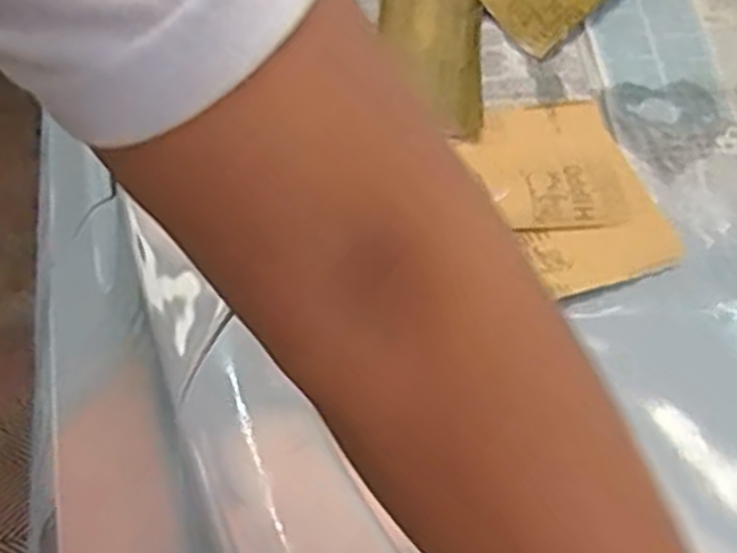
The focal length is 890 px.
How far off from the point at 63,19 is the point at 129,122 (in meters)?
0.028

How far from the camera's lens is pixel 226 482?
47.1cm

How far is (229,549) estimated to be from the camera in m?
0.441

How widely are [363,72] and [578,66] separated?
1.724ft

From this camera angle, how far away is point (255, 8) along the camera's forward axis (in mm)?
228

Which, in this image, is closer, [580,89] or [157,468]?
[157,468]

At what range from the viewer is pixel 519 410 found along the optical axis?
251mm

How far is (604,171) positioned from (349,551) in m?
0.384

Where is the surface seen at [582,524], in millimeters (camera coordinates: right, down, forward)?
(63, 74, 252)

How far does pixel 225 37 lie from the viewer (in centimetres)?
22.6

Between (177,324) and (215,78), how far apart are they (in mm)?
347

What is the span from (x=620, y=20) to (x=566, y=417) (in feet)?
1.935

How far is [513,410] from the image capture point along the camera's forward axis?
25.2 centimetres

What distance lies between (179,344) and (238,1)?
348mm

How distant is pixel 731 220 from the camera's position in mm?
657

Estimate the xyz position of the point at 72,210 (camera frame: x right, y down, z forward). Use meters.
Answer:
(-0.255, -0.054, 0.806)

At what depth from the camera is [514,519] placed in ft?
0.850

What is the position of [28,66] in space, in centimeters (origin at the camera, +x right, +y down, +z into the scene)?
(-8.4, -5.1, 23.5)

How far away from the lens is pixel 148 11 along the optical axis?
22.0 cm
